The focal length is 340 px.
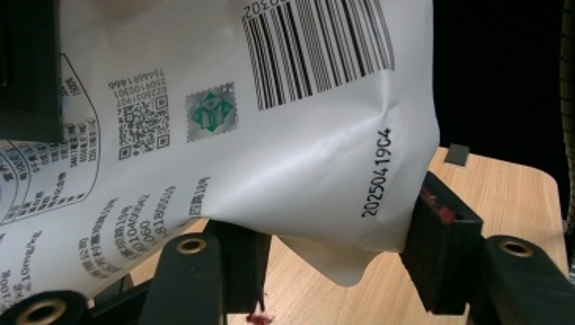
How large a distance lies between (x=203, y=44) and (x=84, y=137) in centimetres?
3.4

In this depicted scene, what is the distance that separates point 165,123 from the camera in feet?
0.249

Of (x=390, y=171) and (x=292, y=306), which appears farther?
(x=292, y=306)

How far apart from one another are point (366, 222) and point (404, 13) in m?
0.041

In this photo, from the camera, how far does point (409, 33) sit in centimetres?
6.2

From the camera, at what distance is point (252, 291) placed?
0.244ft

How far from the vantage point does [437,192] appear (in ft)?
0.253

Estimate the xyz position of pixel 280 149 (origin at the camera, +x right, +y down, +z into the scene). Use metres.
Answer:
(-0.001, -0.002, 0.065)

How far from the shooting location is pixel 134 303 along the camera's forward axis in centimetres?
6.4

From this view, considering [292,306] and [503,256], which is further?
[292,306]

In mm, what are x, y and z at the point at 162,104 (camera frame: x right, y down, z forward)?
(-27, -13, 76)

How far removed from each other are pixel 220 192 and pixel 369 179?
2.9 centimetres

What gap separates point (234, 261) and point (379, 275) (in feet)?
0.606

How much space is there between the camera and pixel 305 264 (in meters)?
0.242

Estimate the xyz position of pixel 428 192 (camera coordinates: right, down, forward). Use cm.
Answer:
(3.2, 0.7, 7.7)

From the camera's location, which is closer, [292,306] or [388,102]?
[388,102]

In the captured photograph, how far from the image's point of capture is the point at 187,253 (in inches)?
2.51

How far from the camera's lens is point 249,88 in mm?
71

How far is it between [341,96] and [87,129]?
0.056 meters

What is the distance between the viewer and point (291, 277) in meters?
0.233

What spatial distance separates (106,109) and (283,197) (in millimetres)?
46
